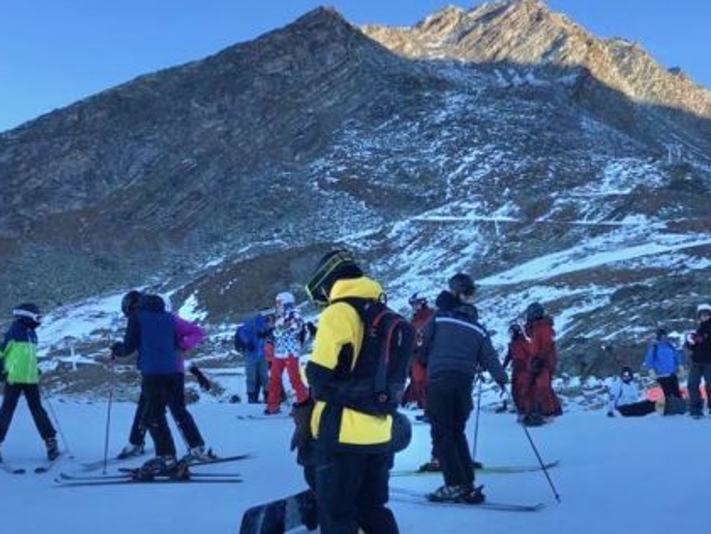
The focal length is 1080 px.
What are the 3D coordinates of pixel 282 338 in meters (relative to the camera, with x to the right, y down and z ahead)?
(-1.08, 1.07, 16.14)

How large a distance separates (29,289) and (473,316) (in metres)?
72.3

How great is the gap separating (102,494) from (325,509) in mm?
4682

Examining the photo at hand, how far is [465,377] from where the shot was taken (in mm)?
8421

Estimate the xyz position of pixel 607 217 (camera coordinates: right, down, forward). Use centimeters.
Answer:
(1538, -303, 6617)

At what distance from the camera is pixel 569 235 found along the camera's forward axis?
6302 centimetres

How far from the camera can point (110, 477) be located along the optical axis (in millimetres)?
9790

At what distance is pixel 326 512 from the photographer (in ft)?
15.5

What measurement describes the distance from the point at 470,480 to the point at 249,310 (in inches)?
2094

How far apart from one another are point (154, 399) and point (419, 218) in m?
65.3

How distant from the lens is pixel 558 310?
42.6 m

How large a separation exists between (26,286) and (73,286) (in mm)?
3456

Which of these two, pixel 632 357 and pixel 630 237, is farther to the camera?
pixel 630 237

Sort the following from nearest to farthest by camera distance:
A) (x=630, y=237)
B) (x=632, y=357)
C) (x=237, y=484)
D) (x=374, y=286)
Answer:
(x=374, y=286) < (x=237, y=484) < (x=632, y=357) < (x=630, y=237)

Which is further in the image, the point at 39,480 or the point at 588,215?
the point at 588,215

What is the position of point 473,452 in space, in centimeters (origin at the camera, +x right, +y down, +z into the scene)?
(136, 213, 1232)

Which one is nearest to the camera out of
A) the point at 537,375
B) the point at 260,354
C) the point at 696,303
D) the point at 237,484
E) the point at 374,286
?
the point at 374,286

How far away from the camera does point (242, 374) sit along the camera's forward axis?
121ft

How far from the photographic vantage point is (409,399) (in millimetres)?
18885

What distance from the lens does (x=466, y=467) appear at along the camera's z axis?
28.1 feet

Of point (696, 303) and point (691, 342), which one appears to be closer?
point (691, 342)

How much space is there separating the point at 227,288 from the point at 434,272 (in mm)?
12296

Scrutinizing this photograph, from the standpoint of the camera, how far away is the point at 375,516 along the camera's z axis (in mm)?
4807
